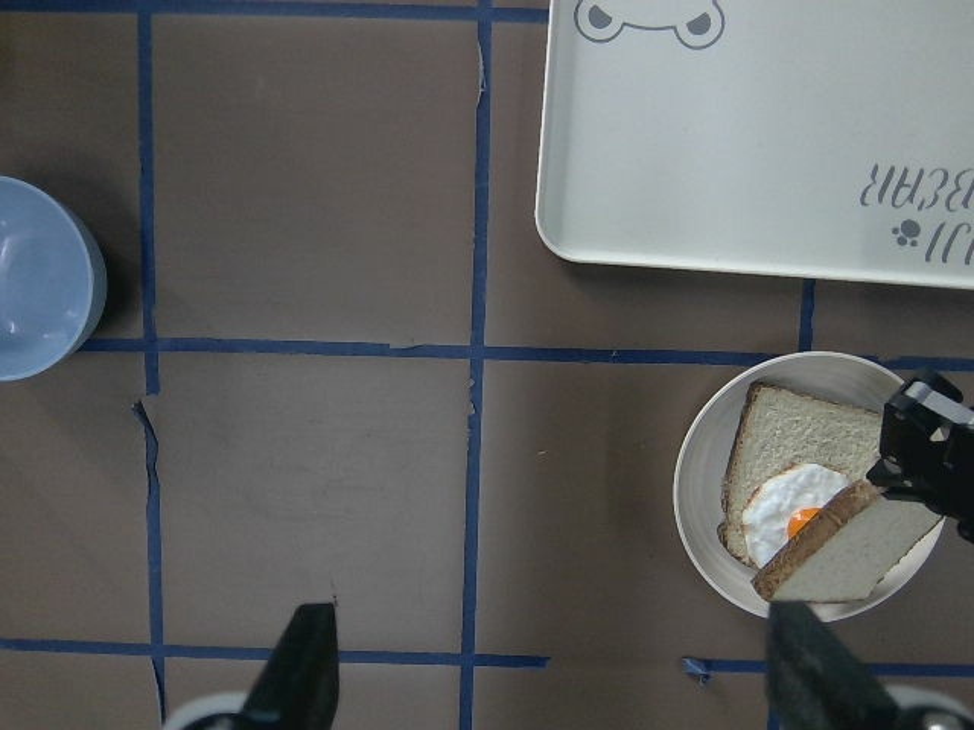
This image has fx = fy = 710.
Q1. Which one's nearer to the gripper jaws — the plate at (833, 376) or the bread at (837, 558)? Return JSON.
A1. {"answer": "bread"}

